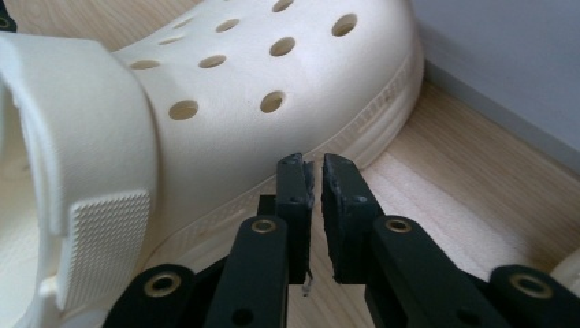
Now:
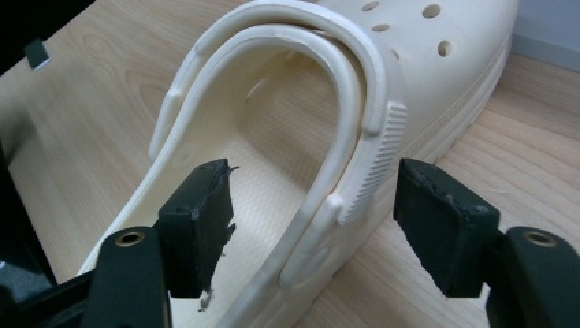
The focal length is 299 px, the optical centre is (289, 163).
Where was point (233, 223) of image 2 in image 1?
hidden
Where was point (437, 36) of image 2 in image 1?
[268, 84]
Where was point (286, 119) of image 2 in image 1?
hidden
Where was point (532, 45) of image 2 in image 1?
[454, 82]
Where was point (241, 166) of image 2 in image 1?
hidden
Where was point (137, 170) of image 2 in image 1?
hidden
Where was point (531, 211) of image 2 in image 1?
hidden
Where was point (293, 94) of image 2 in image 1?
hidden
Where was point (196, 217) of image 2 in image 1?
on the gripper
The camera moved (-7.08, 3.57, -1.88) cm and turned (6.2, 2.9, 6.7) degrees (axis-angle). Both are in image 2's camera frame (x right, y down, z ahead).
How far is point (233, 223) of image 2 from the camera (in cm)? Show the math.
In image 1: hidden, so can't triangulate
Depth by eye ≈ 17.2 cm
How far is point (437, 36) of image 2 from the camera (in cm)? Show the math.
In image 1: (268, 84)
Lens distortion: small
With the camera's turn undone = (268, 84) rotated by (-6.2, -2.9, -6.7) degrees = (246, 121)
Parallax in x = 246 - 437 = -191 px
Pixels from centre = 246 - 289 = -43 px
Depth = (focal length × move right - pixels from centre × move ahead) / parallax = (299 × (-7.08) - (-43) × (-1.88)) / (-191) = (-2116.92 - 80.84) / (-191) = -2197.76 / (-191) = 11.5 cm
